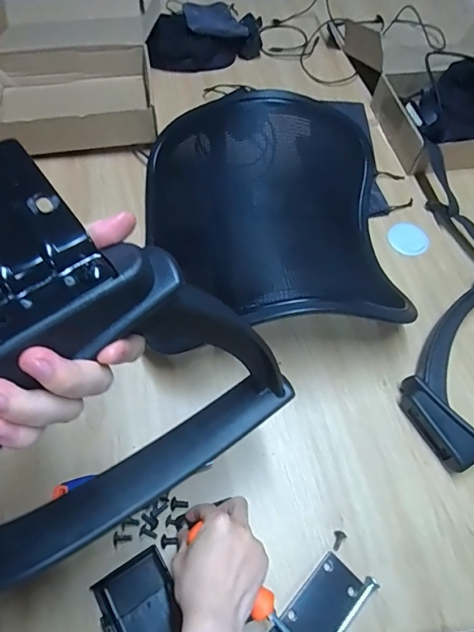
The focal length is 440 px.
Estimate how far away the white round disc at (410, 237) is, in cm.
74.0
